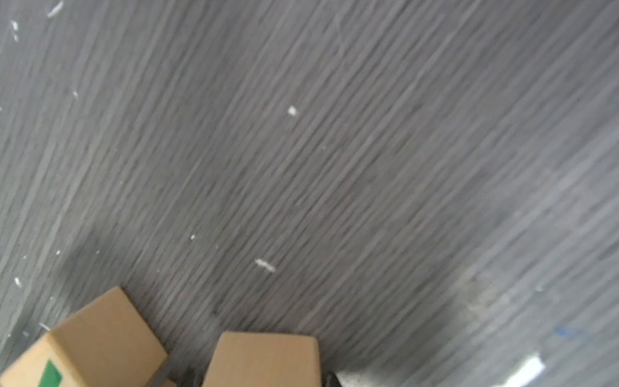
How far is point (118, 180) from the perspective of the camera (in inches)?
4.10

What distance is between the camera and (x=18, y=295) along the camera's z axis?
123 mm

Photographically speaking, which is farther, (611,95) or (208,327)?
(208,327)

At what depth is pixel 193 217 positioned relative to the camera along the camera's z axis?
0.333 ft

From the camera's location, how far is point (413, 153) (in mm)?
87

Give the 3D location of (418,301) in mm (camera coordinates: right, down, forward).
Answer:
(28, 27, 94)

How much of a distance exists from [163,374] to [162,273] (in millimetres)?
36

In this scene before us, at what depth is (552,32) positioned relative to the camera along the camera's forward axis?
77 millimetres

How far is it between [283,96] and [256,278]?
50 millimetres

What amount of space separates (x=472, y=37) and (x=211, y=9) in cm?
6.4

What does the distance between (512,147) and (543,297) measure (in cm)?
3.5

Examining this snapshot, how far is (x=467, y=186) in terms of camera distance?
86 millimetres

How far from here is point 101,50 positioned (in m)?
0.10

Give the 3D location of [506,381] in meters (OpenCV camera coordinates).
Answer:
(0.051, 0.046, 0.094)

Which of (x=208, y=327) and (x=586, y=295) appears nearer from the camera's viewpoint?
(x=586, y=295)

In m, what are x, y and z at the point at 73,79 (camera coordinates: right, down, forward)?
(-0.075, -0.033, 0.100)

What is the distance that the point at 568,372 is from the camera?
0.297 feet

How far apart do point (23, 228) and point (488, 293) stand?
0.15 meters

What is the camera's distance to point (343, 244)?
0.311ft

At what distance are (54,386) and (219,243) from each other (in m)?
0.06
